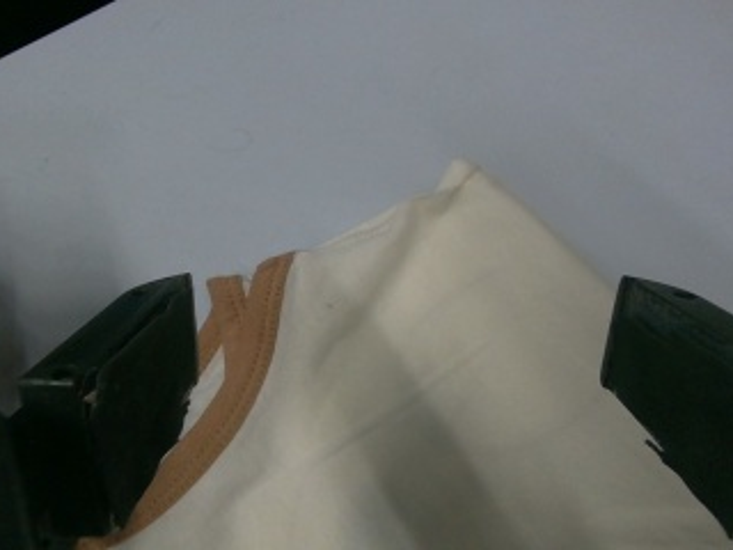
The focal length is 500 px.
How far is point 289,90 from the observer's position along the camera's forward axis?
0.233 m

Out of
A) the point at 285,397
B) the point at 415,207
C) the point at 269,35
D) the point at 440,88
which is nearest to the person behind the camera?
the point at 285,397

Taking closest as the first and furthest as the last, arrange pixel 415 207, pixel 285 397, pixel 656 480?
pixel 656 480, pixel 285 397, pixel 415 207

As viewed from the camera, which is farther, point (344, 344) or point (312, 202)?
point (312, 202)

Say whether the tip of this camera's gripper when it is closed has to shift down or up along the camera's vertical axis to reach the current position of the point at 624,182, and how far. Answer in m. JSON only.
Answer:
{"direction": "up", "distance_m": 0.039}

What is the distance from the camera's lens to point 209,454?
15.3 cm

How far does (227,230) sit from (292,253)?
32 millimetres

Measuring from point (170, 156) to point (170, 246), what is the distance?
0.168ft

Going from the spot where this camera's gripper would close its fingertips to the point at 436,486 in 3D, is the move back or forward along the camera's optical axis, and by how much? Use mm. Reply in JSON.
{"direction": "forward", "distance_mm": 25}

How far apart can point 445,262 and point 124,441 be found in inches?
4.90

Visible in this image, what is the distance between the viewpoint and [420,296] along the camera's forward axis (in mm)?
168

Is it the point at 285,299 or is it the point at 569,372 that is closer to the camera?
the point at 569,372

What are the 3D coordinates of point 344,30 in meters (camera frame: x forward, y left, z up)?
(0.248, 0.011, 0.122)

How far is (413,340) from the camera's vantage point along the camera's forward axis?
0.161 metres

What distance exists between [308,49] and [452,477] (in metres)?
0.207

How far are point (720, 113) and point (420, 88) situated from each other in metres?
0.113

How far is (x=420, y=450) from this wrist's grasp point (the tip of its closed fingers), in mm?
55

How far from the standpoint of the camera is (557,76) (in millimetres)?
207

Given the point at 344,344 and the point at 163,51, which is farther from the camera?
the point at 163,51

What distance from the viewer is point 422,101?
0.214 meters

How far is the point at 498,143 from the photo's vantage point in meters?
0.195

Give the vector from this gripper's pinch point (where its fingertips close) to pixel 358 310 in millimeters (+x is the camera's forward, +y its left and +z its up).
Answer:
(57, 8, -6)

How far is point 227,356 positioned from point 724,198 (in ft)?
0.569

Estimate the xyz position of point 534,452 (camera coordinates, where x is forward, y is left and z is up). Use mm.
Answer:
(139, -46, -49)

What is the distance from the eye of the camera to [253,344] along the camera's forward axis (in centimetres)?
17.0

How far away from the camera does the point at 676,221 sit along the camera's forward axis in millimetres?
165

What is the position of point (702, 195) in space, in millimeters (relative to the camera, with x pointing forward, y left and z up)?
(168, -111, 26)
